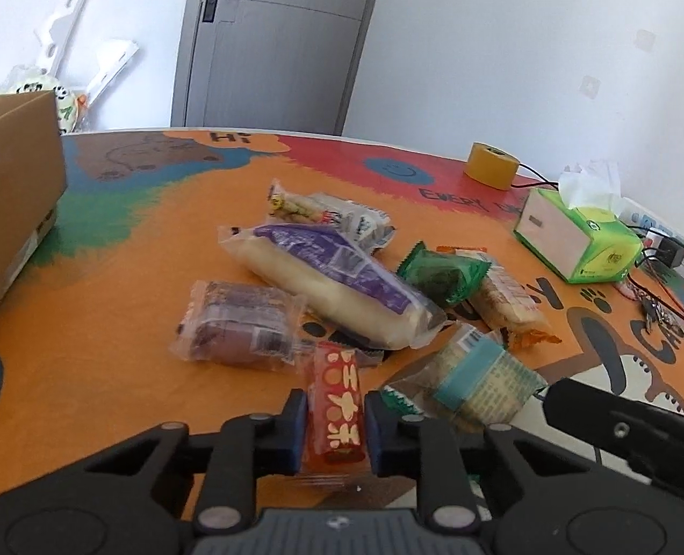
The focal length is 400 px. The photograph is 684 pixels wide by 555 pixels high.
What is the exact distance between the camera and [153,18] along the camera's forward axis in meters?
1.326

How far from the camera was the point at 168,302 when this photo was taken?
7.95 inches

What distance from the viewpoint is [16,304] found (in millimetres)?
169

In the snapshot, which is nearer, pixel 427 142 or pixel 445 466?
pixel 445 466

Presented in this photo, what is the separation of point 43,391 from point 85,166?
28.7 cm

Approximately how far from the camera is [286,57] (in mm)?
1677

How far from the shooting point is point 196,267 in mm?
234

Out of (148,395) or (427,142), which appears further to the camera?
(427,142)

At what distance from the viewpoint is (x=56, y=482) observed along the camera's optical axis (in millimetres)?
55

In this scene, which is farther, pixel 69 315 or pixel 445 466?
pixel 69 315

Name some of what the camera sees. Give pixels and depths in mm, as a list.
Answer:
- red snack packet (336, 406): 132 mm

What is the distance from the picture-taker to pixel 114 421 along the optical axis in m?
0.136

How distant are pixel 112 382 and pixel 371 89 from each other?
181.5 cm

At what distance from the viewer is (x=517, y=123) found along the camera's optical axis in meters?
0.967

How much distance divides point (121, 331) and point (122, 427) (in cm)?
5.8

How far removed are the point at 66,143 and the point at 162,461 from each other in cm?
47.5

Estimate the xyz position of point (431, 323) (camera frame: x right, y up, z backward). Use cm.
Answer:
(4.5, -2.3, -19.9)

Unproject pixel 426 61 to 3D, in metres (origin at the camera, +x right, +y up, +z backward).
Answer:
(0.314, 0.806, -1.311)
